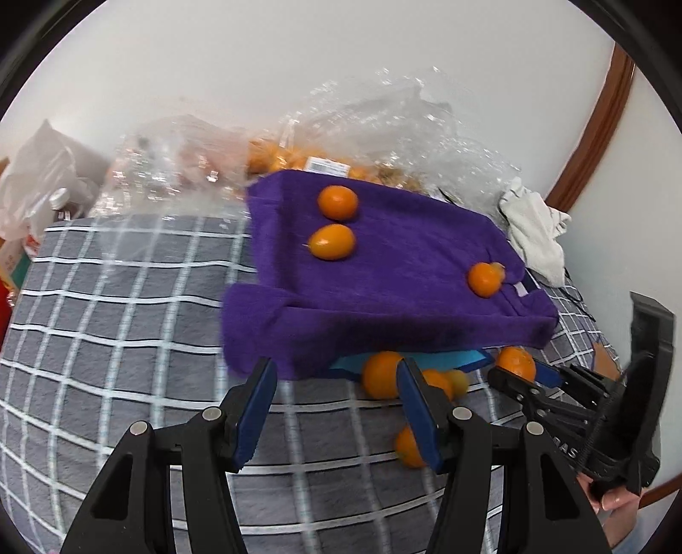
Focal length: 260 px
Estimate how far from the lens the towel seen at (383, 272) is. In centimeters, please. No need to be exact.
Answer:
About 25 centimeters.
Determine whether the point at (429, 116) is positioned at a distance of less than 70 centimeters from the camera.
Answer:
Yep.
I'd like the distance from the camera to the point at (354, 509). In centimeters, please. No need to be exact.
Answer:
About 11 centimeters.
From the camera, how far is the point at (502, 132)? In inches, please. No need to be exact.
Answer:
About 15 inches.
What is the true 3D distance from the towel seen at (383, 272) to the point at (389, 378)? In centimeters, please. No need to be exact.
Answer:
About 12 centimeters.
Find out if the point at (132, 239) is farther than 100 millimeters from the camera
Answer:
Yep.
